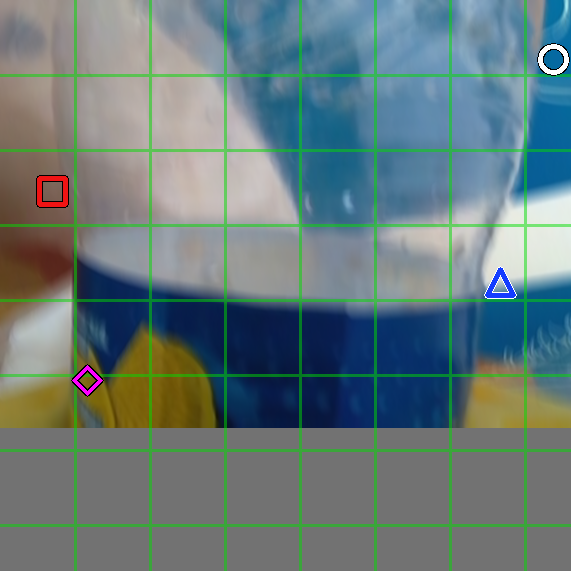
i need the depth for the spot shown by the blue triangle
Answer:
About 451mm
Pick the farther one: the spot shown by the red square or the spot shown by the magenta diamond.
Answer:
The spot shown by the red square
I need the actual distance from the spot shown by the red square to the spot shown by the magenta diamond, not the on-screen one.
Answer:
About 215mm
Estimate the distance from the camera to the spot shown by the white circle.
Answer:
About 264mm
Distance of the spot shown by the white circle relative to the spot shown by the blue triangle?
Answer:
About 237mm
